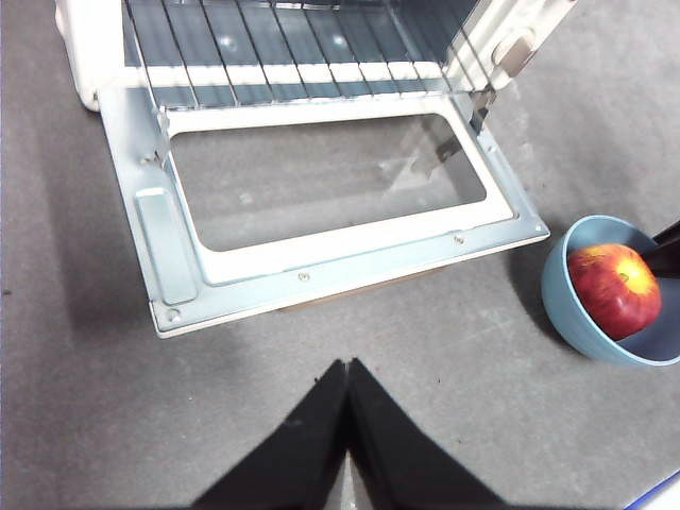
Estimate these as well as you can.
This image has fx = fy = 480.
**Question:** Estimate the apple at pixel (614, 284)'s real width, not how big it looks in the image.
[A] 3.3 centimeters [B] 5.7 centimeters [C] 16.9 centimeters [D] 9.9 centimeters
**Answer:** B

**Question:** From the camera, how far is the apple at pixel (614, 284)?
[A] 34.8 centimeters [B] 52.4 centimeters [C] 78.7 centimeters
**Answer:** A

